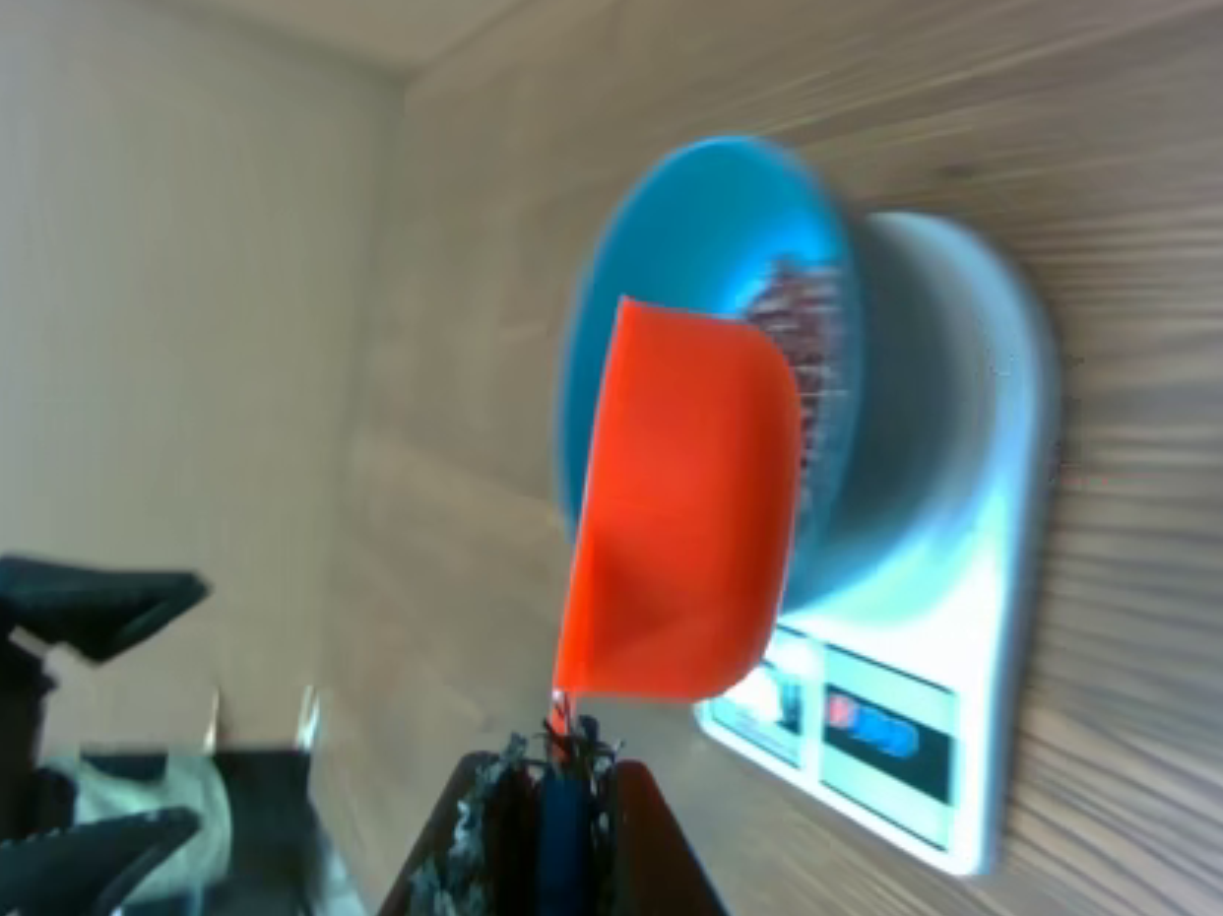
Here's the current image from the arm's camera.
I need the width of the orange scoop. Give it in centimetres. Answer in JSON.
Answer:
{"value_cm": 3.1}
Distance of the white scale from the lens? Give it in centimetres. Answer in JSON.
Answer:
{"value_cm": 34.1}
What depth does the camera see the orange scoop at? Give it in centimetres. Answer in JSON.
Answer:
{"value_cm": 13.4}
